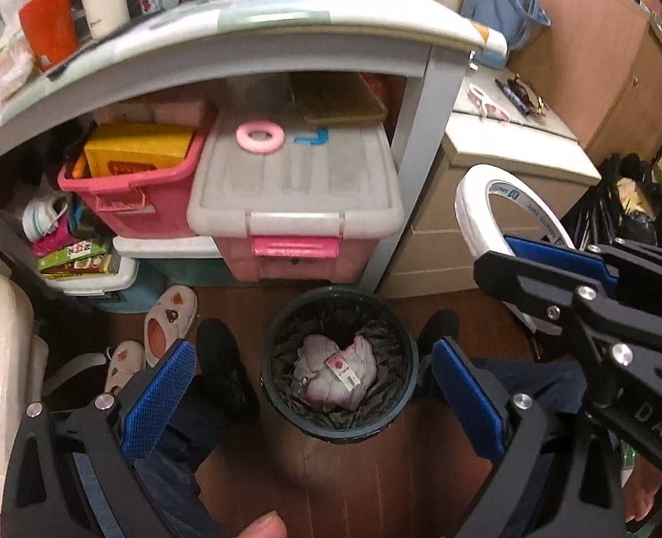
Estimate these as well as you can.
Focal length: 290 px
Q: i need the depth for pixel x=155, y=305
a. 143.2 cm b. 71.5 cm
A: b
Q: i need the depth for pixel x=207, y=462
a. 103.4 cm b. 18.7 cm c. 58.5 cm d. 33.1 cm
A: c
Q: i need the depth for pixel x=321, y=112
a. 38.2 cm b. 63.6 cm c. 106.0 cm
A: a
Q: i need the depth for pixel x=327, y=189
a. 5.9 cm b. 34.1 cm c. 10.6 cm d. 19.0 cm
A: b
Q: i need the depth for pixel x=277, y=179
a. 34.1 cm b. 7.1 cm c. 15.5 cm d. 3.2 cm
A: a
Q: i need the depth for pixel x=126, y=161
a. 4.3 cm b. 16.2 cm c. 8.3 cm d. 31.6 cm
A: d
